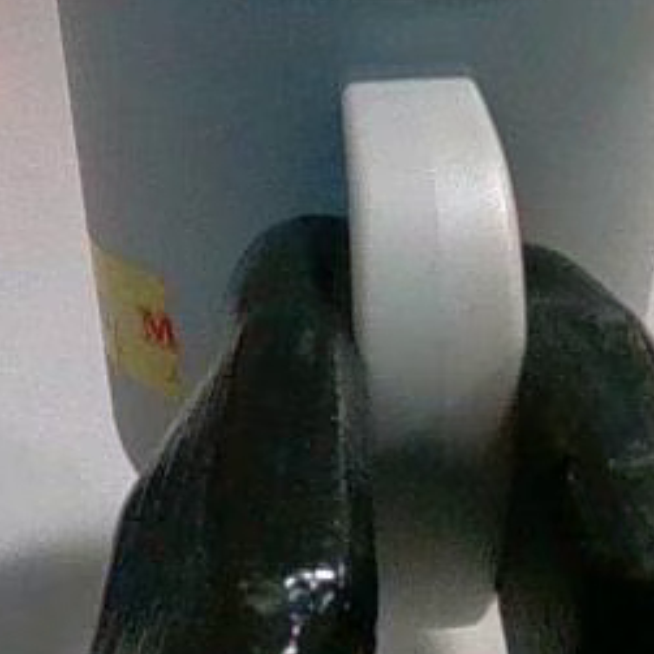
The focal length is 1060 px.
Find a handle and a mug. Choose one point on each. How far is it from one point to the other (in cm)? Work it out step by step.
Handle: pixel (431, 201), depth ~ 7.5 cm
Mug: pixel (420, 35), depth ~ 9.5 cm
Difference in the image plane ~ 1.5 cm
Depth difference = 9.5 - 7.5 = 2.0 cm
Distance = sqrt(difference in the image plane**2 + depth difference**2) = sqrt(1.5**2 + 2.0**2) = 2.5 cm
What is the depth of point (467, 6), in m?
0.094
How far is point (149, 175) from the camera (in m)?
0.118
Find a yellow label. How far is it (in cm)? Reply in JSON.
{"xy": [142, 345], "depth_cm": 13.7}
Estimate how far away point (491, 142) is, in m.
0.081
